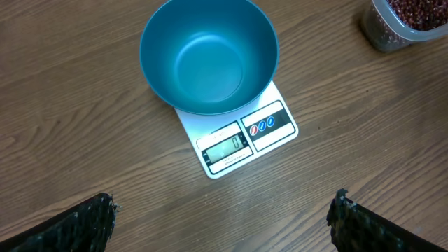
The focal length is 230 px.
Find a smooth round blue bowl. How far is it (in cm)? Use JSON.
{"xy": [208, 44], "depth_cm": 34.4}
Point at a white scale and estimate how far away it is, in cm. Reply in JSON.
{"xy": [234, 136], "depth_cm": 33.3}
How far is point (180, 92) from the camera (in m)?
0.325
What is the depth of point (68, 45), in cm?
38.2
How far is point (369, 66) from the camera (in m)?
0.385
